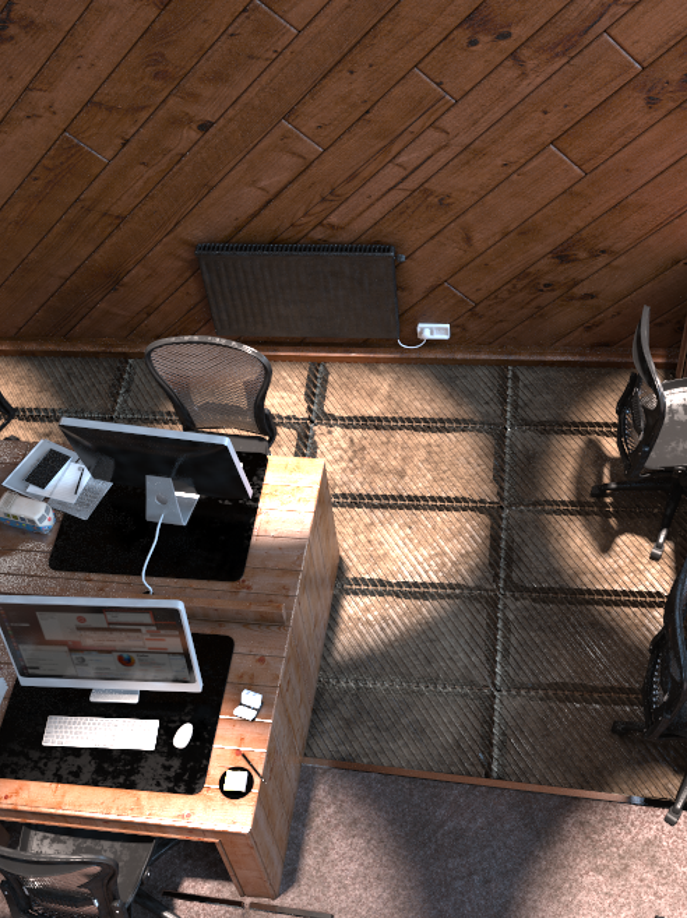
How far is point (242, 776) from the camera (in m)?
4.579
